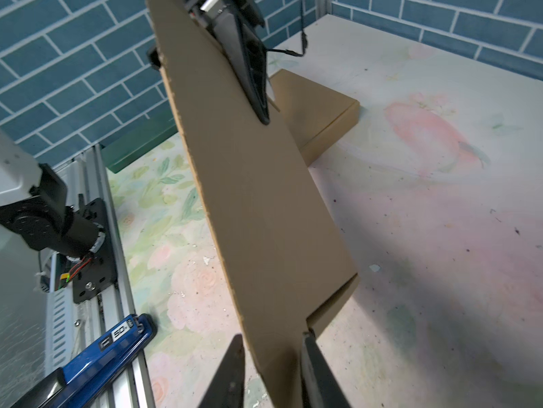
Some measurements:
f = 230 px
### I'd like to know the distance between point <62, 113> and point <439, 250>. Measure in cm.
~77.2 centimeters

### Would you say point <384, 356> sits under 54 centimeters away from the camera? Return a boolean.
true

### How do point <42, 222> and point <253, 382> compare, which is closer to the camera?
point <253, 382>

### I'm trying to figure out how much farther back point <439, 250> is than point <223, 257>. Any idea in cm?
~19.6 centimeters

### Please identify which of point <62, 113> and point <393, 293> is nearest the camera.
point <393, 293>

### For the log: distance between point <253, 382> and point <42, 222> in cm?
~34.2 centimeters

